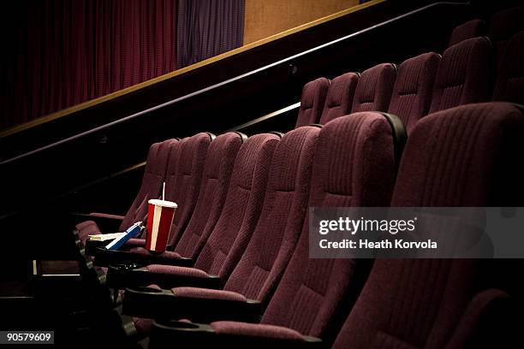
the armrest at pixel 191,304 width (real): 8.3 cm.
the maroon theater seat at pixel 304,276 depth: 256.4 cm.
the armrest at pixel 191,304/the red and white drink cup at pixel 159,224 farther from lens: The red and white drink cup.
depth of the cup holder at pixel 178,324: 220.4 cm.
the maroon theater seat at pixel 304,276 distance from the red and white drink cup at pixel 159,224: 108.3 cm.
